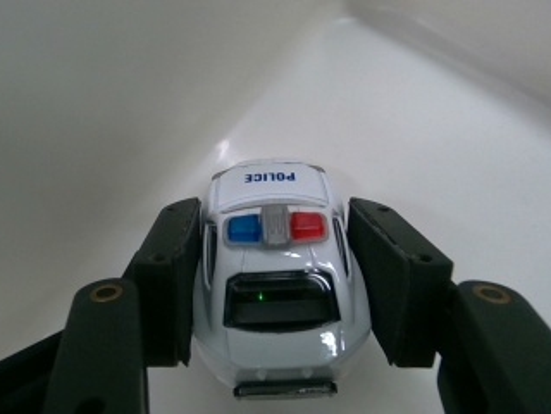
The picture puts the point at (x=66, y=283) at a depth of 112 mm.
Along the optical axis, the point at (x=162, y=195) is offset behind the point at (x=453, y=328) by 53 mm.
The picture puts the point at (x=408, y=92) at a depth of 137 mm.
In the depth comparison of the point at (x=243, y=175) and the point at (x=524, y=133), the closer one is the point at (x=243, y=175).
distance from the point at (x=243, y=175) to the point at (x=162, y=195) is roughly 43 mm
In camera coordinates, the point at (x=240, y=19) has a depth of 112 mm.
